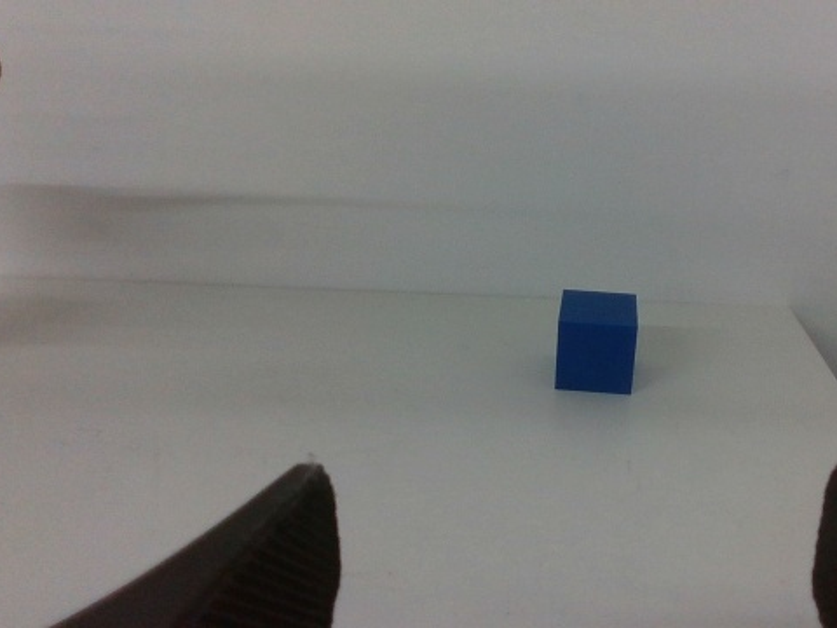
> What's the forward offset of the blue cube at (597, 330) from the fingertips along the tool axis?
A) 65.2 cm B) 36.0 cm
B) 36.0 cm
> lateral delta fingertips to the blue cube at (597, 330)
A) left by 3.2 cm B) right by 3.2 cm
B) right by 3.2 cm
